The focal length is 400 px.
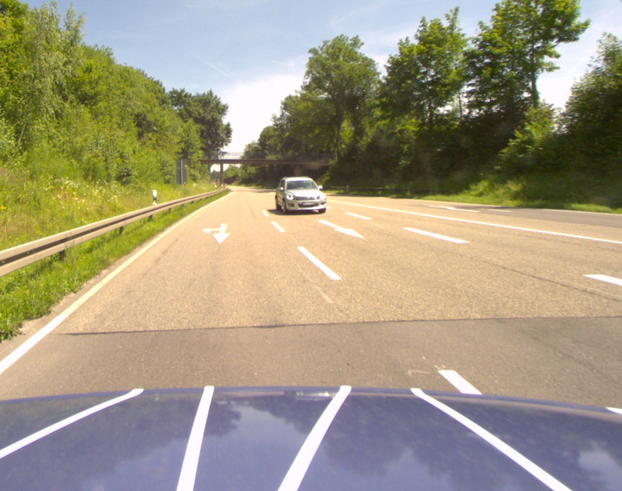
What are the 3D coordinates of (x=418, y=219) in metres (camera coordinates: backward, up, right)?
(-16.75, 1.09, 3.75)

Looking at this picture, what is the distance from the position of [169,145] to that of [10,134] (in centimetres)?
2989

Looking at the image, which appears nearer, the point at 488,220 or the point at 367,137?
the point at 488,220

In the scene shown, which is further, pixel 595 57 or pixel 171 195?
pixel 171 195

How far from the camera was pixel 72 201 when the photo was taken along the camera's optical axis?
1440 centimetres

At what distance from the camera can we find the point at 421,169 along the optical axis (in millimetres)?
41199

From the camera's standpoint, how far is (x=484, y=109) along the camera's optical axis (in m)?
33.6

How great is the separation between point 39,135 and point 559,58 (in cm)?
3553

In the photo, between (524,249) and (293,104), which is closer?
(524,249)

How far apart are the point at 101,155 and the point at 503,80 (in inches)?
1077

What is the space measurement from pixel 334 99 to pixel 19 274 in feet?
173

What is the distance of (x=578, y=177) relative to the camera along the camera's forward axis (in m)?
25.8

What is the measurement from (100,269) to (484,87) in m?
31.2

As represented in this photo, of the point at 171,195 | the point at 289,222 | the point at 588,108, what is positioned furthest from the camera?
the point at 171,195

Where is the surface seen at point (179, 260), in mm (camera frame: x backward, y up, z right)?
(-8453, -369, -2865)

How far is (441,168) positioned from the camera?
3729cm

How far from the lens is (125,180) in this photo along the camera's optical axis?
84.1 feet

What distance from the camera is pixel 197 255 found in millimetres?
8993

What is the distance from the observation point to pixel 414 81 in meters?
35.5

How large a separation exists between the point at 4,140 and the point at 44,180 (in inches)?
98.3

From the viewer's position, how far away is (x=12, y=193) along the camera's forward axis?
37.1 ft

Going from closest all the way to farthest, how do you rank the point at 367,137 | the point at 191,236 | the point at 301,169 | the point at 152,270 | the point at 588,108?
1. the point at 152,270
2. the point at 191,236
3. the point at 588,108
4. the point at 367,137
5. the point at 301,169

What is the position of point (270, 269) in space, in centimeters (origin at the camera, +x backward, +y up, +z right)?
(-770, -44, -82)
